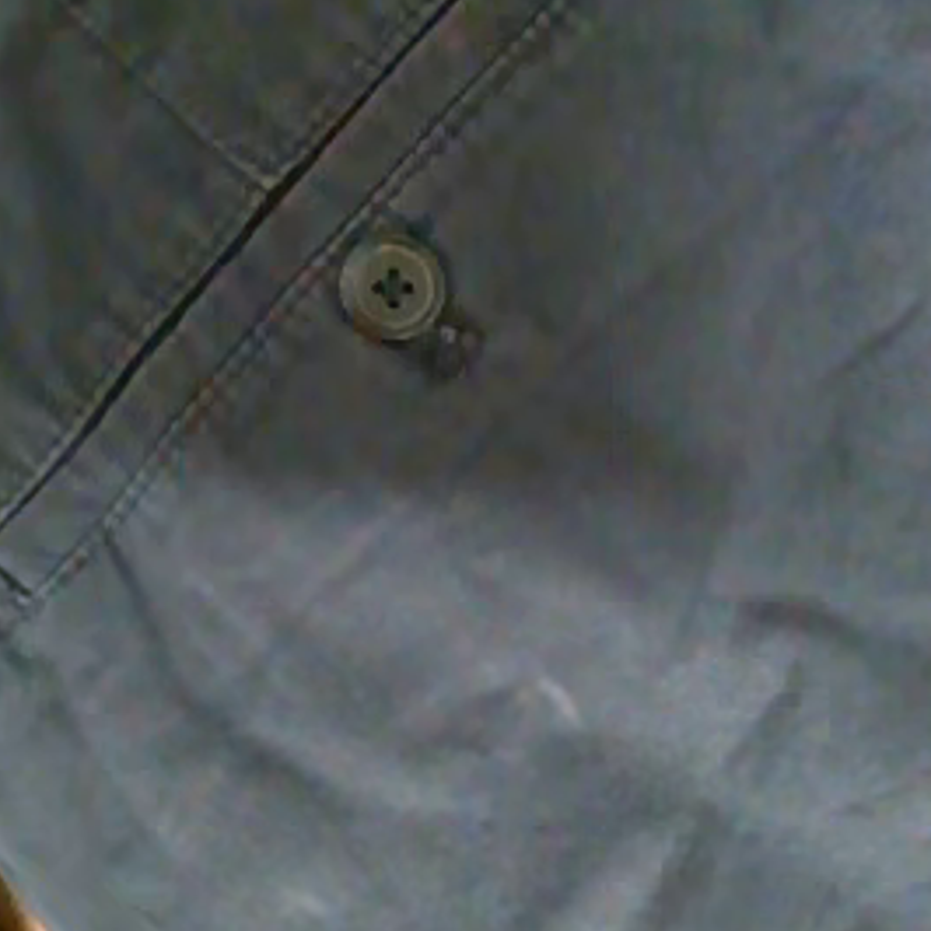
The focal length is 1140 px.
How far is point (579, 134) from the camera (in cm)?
16.1
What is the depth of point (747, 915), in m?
0.163
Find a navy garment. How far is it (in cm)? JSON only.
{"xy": [502, 684], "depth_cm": 16.6}
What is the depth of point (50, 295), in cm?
16.9
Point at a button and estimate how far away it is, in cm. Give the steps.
Location: (393, 267)
Opposite edges: (341, 288), (446, 288)
Size in pixels = 446 − 341 = 105 px
Real size ≈ 1.5 cm
Distance from the camera = focal length × real size ÷ size in pixels = 1140 × 1.5 ÷ 105 = 16.3 cm
